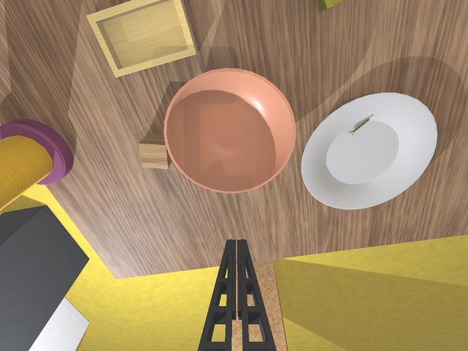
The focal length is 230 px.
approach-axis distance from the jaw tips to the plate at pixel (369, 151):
19 cm
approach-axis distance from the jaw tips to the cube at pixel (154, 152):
16 cm
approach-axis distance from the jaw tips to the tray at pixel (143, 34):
19 cm
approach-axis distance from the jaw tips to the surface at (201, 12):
20 cm
